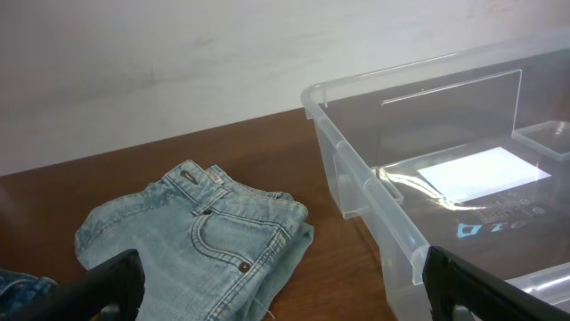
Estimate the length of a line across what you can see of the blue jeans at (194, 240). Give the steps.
Physical span ≈ 25.6 cm
Opposite edges: (76, 240), (311, 240)
Span in the image = 311 - 76 = 235 px
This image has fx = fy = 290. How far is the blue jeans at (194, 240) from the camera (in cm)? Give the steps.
Depth = focal length · physical span / span in the image = 290 · 25.6 / 235 = 31.6 cm
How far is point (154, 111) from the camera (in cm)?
59.5
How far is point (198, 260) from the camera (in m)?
0.26
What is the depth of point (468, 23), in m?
0.60
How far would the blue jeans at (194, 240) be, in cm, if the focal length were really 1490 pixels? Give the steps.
Depth = focal length · physical span / span in the image = 1490 · 25.6 / 235 = 162.3 cm
